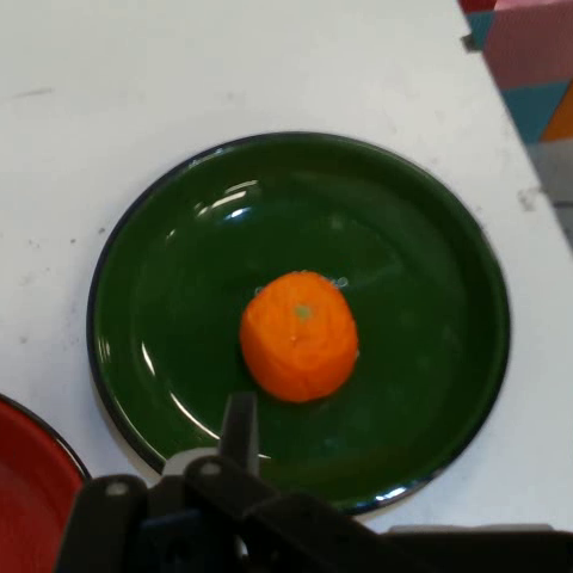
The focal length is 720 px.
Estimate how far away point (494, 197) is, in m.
0.451
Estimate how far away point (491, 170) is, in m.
0.461
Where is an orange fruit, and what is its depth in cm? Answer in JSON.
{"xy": [299, 334], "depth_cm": 36.0}
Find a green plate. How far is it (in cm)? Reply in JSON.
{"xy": [424, 238], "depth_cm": 42.7}
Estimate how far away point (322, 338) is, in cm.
36.0
